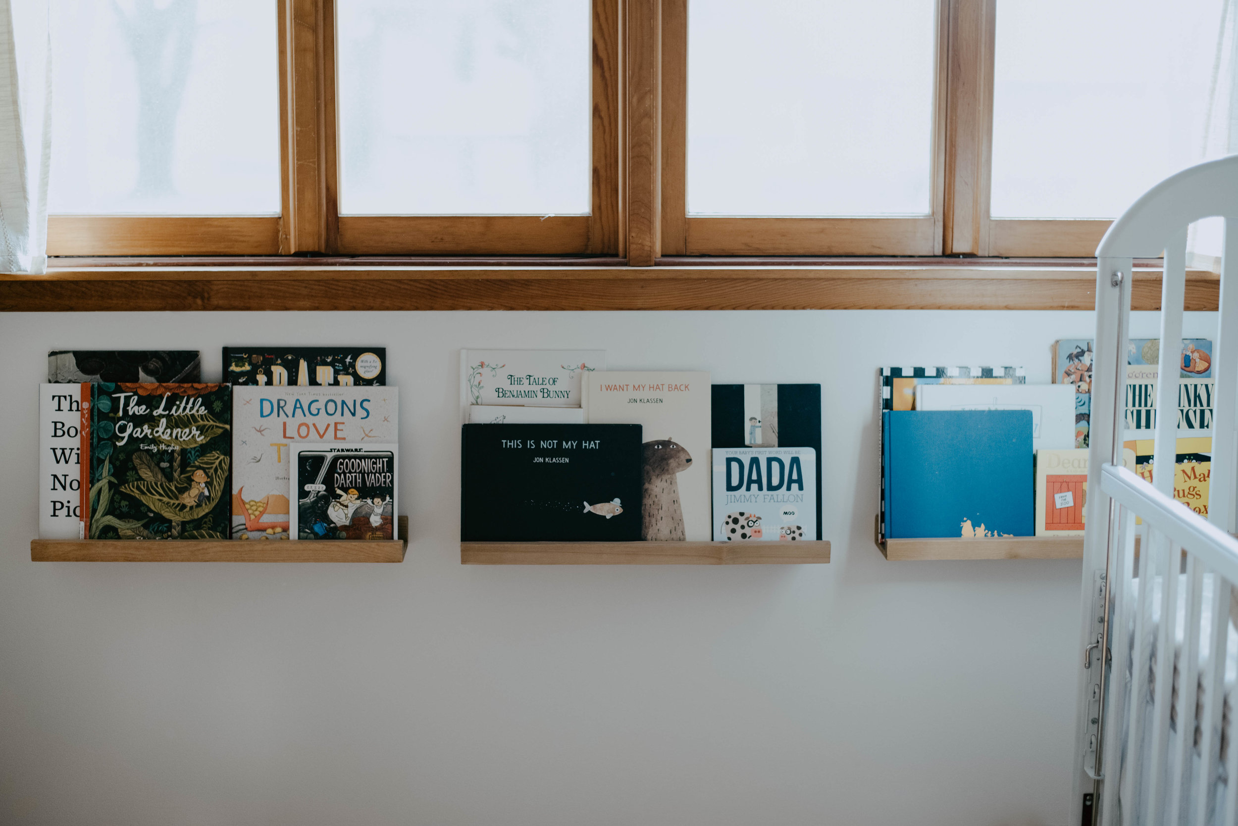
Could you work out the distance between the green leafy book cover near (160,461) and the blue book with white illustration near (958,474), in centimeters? 124.4 centimeters or so.
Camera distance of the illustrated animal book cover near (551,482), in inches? 60.4 inches from the camera.
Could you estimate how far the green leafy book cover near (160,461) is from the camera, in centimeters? Maybe 154.7 centimeters.
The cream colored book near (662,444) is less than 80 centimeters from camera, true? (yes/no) No.
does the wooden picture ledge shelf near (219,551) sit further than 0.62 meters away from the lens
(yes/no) Yes.
